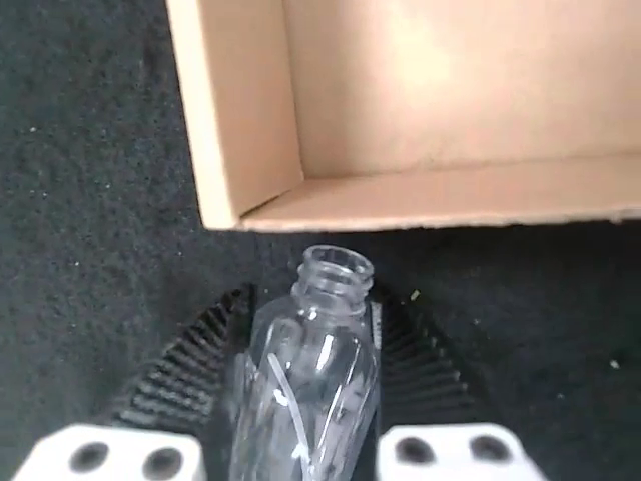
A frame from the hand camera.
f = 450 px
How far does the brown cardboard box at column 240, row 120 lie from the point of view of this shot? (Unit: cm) Seen from the camera, the brown cardboard box at column 240, row 120 lies at a depth of 9.5 centimeters.
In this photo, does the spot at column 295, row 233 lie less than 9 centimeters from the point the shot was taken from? Nope
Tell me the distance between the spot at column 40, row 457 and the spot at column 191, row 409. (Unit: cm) The estimated distance from the spot at column 191, row 409 to the spot at column 40, row 457 is 2.6 centimeters.
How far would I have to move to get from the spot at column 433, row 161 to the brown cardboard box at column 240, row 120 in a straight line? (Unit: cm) The brown cardboard box at column 240, row 120 lies at a distance from the spot at column 433, row 161 of about 5.8 centimeters.
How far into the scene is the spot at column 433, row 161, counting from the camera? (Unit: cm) The spot at column 433, row 161 appears at a camera distance of 12.7 centimeters.
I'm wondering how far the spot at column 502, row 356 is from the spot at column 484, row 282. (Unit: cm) Measured point to point, the spot at column 484, row 282 and the spot at column 502, row 356 are 2.5 centimeters apart.
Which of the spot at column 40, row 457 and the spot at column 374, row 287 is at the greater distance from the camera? Seen from the camera, of the spot at column 40, row 457 and the spot at column 374, row 287 the further one is the spot at column 374, row 287.
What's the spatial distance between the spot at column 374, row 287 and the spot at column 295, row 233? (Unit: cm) The actual distance between the spot at column 374, row 287 and the spot at column 295, row 233 is close to 3.0 centimeters.
